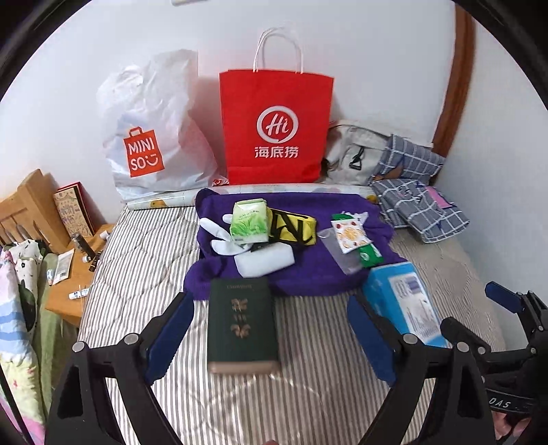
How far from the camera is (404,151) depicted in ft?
1.329

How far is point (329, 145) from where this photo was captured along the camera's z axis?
1.579 feet

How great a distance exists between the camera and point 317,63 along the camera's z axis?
1.226 ft

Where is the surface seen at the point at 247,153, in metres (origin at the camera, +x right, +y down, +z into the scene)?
(-0.051, -0.187, 0.439)

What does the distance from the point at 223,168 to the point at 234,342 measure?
42.7cm

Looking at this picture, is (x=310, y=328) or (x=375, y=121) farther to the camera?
(x=375, y=121)

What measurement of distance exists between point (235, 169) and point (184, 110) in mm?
190

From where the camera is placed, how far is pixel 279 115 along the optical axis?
375 millimetres

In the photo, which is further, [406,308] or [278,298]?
[278,298]

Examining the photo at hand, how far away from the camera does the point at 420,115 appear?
47.4 centimetres

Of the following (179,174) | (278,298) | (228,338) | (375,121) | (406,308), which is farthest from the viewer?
(375,121)

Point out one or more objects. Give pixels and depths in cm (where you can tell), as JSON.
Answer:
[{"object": "green sachet", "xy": [370, 255], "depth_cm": 34.3}, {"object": "yellow mesh pouch", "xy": [295, 228]}, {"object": "striped quilted mattress", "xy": [144, 274], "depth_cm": 32.4}]

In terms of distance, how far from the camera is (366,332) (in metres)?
0.084

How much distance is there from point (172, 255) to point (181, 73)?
1.135 ft

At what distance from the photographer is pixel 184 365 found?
23.3cm

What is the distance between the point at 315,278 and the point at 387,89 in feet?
1.863

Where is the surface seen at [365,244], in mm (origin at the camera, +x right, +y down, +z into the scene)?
(171, 13, 351)

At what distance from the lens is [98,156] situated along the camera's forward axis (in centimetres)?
45.1
